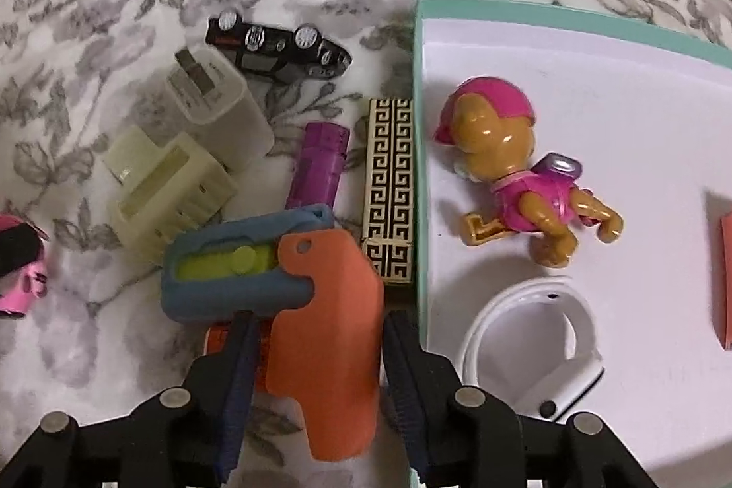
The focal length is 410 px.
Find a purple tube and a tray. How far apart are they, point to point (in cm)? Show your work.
Purple tube: pixel (324, 147), depth: about 16.8 cm
Tray: pixel (622, 75), depth: about 16.6 cm
Gap across the image: about 17.1 cm
Depth gap = 16.8 - 16.6 = 0.2 cm
Distance = sqrt(gap across the image^2 + depth gap^2) = sqrt(17.1^2 + 0.2^2) = 17.1 cm
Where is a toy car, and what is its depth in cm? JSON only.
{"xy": [280, 55], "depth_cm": 17.2}
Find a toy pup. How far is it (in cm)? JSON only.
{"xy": [485, 117], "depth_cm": 12.7}
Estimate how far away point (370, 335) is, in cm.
11.3
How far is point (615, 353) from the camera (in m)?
0.125
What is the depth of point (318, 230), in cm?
13.3
